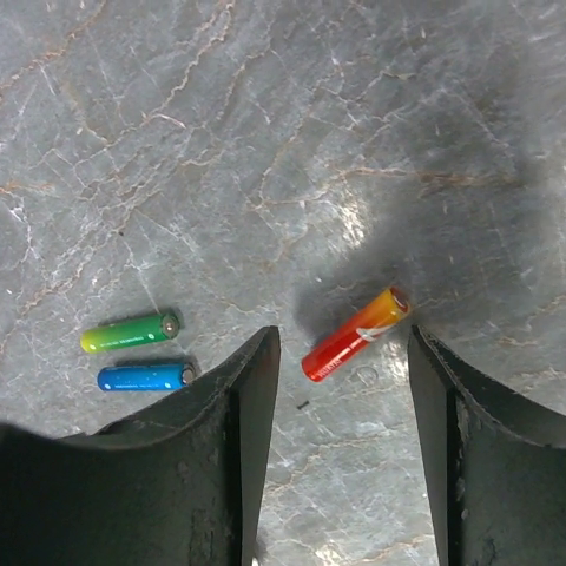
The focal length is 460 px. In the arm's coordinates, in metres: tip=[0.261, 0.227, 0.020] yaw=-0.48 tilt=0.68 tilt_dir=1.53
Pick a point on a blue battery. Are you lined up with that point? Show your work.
Blue battery: at (166, 376)
Spot straight below the gripper: (342, 340)
Offset right in the image ≈ -0.072 m
Offset up in the image ≈ -0.024 m
Image right, in the arm's axes = (cos(yaw), sin(yaw)) = (cos(-0.48), sin(-0.48)) = (0.887, -0.462)
Image up, in the arm's axes = (-sin(yaw), cos(yaw)) = (0.462, 0.887)
Move = offset right × image right + offset up × image up = -0.072 × (0.887, -0.462) + (-0.024) × (0.462, 0.887) = (-0.075, 0.012) m
New position = tip + move = (0.261, 0.227) + (-0.075, 0.012) = (0.186, 0.239) m
Distance to move = √((-0.075)² + 0.012²) = 0.076 m
Lined up (within 0.02 m)? 0.076 ≥ 0.02, so no
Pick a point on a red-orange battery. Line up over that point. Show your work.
Red-orange battery: at (389, 309)
Spot straight below the gripper: (342, 340)
Offset right in the image ≈ 0.015 m
Offset up in the image ≈ 0.012 m
Image right, in the arm's axes = (cos(yaw), sin(yaw)) = (cos(-0.48), sin(-0.48)) = (0.887, -0.462)
Image up, in the arm's axes = (-sin(yaw), cos(yaw)) = (0.462, 0.887)
Move = offset right × image right + offset up × image up = 0.015 × (0.887, -0.462) + 0.012 × (0.462, 0.887) = (0.019, 0.004) m
New position = tip + move = (0.261, 0.227) + (0.019, 0.004) = (0.280, 0.231) m
Distance to move = √(0.019² + 0.004²) = 0.019 m
Lined up before moving (within 0.02 m)? 0.019 < 0.02, so yes
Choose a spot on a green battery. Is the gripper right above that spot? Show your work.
Green battery: at (160, 327)
Spot straight below the gripper: (342, 340)
Offset right in the image ≈ -0.071 m
Offset up in the image ≈ -0.003 m
Image right, in the arm's axes = (cos(yaw), sin(yaw)) = (cos(-0.48), sin(-0.48)) = (0.887, -0.462)
Image up, in the arm's axes = (-sin(yaw), cos(yaw)) = (0.462, 0.887)
Move = offset right × image right + offset up × image up = -0.071 × (0.887, -0.462) + (-0.003) × (0.462, 0.887) = (-0.064, 0.030) m
New position = tip + move = (0.261, 0.227) + (-0.064, 0.030) = (0.197, 0.257) m
Distance to move = √((-0.064)² + 0.030²) = 0.071 m
Lined up (within 0.02 m)? 0.071 ≥ 0.02, so no
